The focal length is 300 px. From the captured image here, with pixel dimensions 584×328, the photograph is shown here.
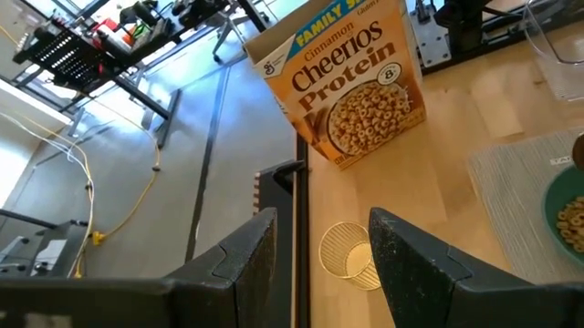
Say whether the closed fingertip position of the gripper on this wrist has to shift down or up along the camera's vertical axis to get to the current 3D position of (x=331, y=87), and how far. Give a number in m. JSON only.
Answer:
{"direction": "up", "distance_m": 0.144}

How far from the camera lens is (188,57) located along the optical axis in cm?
352.5

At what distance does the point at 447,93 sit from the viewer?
22.23 inches

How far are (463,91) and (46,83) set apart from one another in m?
4.82

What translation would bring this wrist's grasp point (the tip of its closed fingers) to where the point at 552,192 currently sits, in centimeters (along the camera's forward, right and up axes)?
(25.1, 30.8, -1.3)

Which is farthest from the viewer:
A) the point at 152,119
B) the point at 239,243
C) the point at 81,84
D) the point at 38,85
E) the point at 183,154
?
the point at 38,85

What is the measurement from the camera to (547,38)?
0.51 metres

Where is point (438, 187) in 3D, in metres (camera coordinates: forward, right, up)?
(0.489, 0.239, -0.034)

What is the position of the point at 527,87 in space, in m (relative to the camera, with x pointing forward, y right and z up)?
(0.494, 0.395, 0.136)

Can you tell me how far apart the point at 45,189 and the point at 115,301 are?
4.83 meters

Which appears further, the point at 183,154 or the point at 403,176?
the point at 183,154

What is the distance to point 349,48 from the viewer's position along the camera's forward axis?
0.41 m

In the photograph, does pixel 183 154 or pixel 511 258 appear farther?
pixel 183 154

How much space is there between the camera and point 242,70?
9.057ft

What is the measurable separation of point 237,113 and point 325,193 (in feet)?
6.56

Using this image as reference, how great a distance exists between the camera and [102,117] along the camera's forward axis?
3.87 m

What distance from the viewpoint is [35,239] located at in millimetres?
2912

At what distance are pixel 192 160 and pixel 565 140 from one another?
236.3cm

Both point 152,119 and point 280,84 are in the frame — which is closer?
point 280,84

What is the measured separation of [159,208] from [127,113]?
183.2 centimetres

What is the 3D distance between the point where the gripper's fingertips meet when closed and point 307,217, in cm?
48.2

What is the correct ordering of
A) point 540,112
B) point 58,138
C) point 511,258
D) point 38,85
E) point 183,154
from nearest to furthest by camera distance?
point 511,258
point 540,112
point 183,154
point 38,85
point 58,138

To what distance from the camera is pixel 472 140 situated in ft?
1.63

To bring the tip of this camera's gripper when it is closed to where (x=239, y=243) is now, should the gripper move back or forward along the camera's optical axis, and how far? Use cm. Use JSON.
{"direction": "back", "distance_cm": 3.5}

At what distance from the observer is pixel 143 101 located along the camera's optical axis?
9.137 feet

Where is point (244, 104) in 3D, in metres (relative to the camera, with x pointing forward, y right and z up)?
(2.476, -0.425, 0.526)

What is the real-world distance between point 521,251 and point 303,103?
14.55 inches
